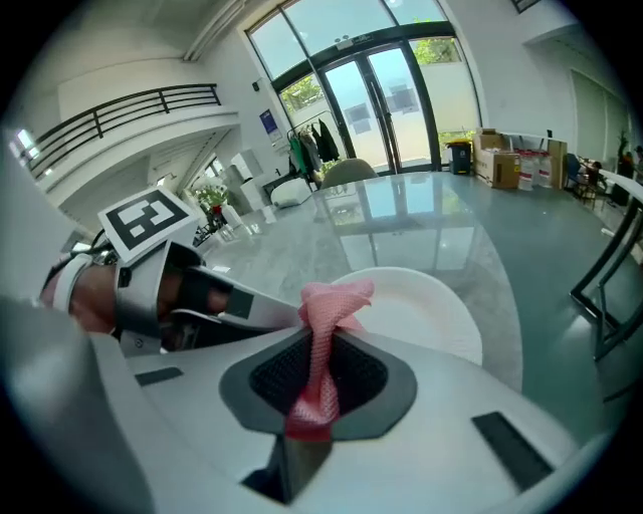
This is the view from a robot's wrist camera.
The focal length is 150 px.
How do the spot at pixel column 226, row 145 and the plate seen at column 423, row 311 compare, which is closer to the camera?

plate seen at column 423, row 311

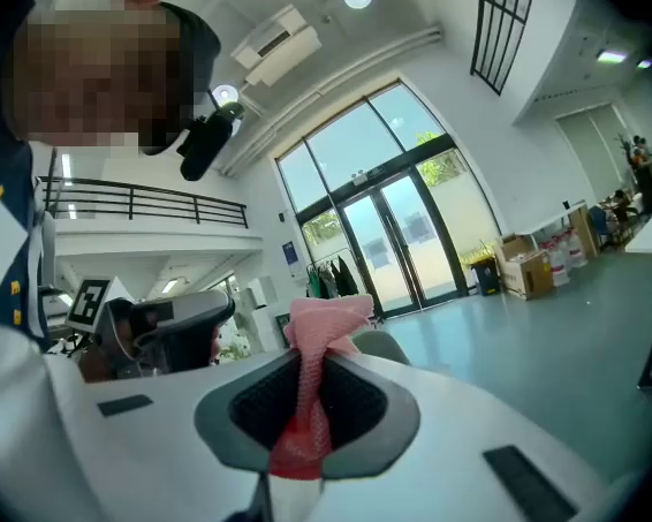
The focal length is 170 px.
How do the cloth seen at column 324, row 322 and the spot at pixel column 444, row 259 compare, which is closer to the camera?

cloth seen at column 324, row 322

